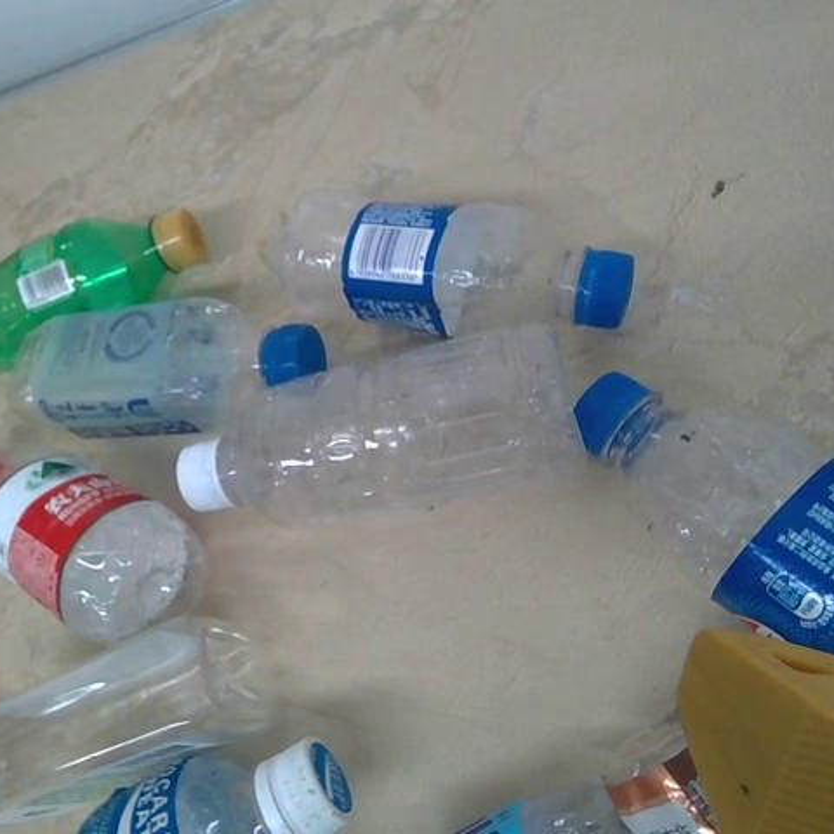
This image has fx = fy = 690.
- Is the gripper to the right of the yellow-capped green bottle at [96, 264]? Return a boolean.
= True
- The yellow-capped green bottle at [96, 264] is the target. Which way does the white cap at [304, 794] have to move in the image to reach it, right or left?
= left
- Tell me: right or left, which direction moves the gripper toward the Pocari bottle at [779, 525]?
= right
